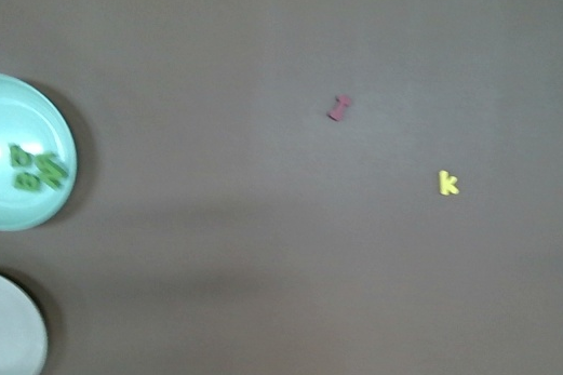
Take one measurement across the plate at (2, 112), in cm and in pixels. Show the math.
Actual size: about 19.5 cm
Opposite edges: (15, 78), (15, 229)
Apparent size = 229 - 78 = 151 px
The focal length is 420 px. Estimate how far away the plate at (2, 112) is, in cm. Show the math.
Depth = focal length * actual size / apparent size = 420 * 19.5 / 151 = 54.2 cm
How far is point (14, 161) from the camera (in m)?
0.557
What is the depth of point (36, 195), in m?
0.568
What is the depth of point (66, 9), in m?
0.533
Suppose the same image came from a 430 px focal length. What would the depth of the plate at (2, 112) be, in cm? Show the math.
Depth = focal length * actual size / apparent size = 430 * 19.5 / 151 = 55.5 cm
